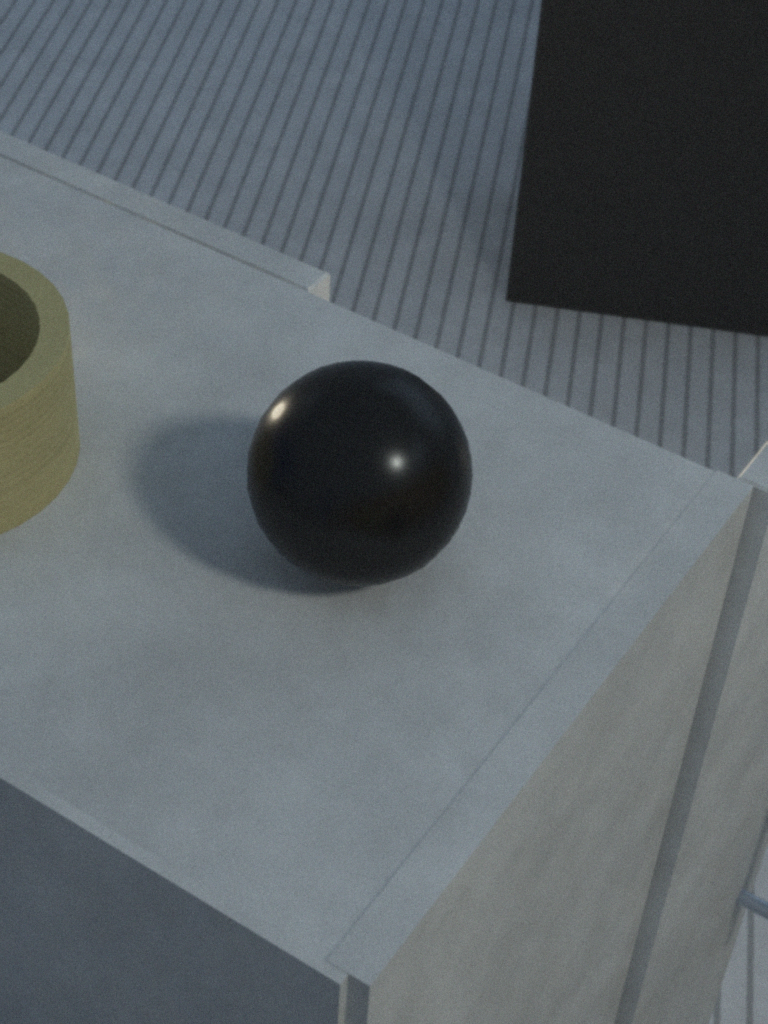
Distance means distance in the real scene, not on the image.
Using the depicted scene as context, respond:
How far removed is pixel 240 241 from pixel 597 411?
2.010 metres

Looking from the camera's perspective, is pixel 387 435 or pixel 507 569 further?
pixel 507 569

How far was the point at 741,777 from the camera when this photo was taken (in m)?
0.775

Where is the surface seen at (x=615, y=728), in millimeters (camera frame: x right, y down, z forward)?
(72, 67, 561)

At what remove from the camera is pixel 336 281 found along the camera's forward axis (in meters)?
2.849

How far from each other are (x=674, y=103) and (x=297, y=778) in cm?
220.4

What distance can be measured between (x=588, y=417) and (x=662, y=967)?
0.319m

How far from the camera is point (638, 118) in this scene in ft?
8.451

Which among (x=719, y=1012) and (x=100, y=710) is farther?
(x=719, y=1012)

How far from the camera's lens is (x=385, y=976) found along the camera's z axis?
45.3cm

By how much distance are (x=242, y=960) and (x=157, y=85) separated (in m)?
2.950

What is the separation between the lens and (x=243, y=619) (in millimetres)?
533

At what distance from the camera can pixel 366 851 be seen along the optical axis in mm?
474

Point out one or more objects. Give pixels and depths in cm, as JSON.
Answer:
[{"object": "ball", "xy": [359, 473], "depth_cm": 49.9}]

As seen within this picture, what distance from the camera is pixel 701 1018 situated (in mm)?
1026

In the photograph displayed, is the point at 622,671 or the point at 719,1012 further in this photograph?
the point at 719,1012

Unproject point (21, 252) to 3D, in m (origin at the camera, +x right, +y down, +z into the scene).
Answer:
(-0.133, -0.095, 0.661)

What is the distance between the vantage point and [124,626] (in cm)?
52.8
